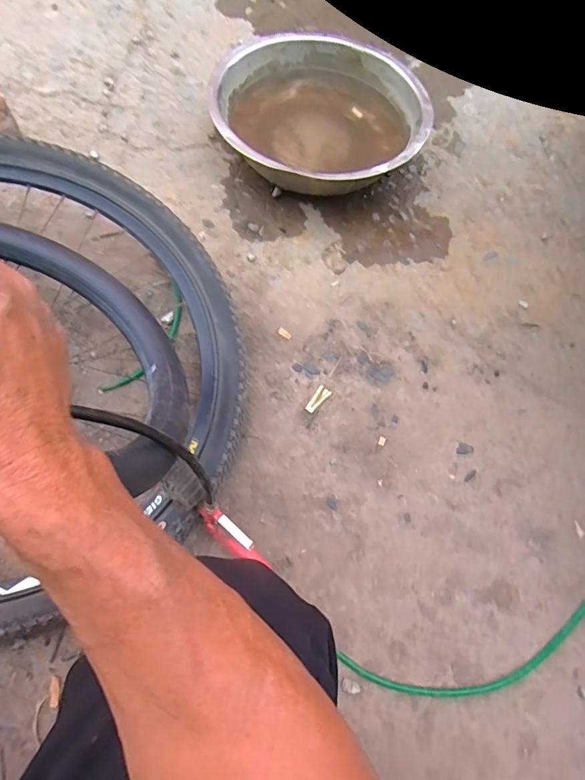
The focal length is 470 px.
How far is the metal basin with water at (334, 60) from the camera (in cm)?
83.5
